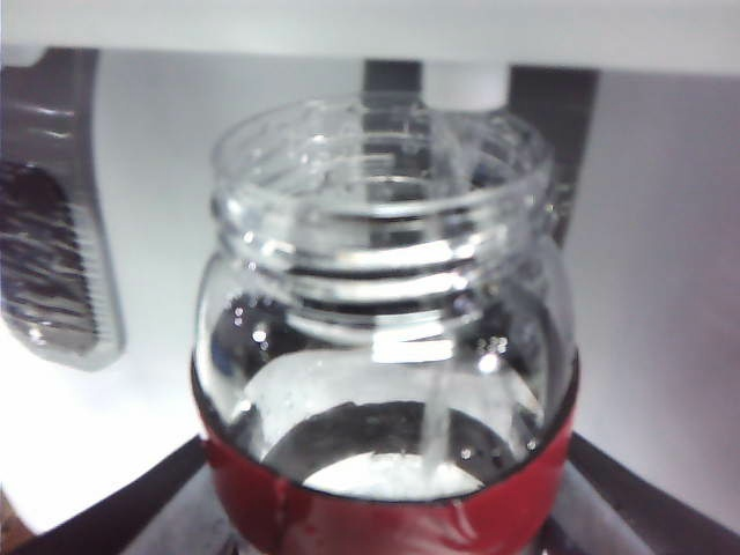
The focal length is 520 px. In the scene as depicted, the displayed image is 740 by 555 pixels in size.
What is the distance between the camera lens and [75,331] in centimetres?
13.7

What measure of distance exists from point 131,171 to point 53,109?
0.063 ft

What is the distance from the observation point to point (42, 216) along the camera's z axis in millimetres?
126

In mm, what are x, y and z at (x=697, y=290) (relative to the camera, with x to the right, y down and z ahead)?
(62, 3, 102)

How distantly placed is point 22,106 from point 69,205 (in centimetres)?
2.3

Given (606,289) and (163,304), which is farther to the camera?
(163,304)

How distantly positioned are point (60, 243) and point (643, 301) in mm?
133

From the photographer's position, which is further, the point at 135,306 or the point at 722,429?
the point at 135,306

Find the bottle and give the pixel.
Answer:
[382, 335]

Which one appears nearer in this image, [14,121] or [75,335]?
[14,121]

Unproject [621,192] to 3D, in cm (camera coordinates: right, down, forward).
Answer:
(4.5, -1.5, 9.7)

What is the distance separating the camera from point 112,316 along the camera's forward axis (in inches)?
5.26

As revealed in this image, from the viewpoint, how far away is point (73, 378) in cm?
19.8

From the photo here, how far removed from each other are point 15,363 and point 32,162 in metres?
0.10

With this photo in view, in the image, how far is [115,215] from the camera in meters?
0.12

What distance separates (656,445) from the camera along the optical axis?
125 millimetres

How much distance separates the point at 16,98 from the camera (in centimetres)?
11.1

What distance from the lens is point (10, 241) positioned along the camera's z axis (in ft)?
0.43
